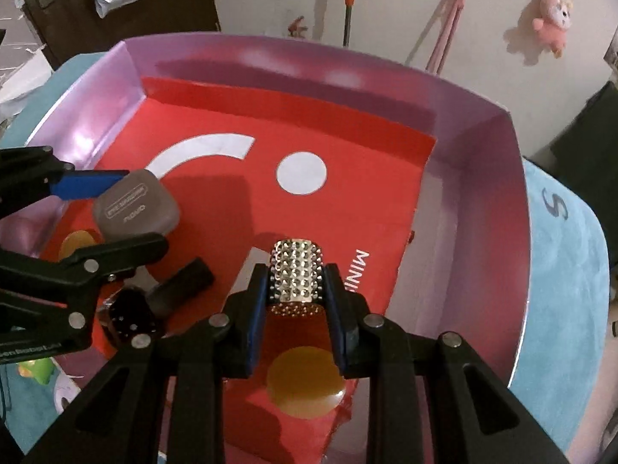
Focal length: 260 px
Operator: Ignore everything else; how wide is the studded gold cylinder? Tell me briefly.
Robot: Around 2.2 cm across.
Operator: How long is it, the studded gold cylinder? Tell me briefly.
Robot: I'd put the studded gold cylinder at 3.5 cm.
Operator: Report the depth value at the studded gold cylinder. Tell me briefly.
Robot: Somewhere near 11.0 cm.
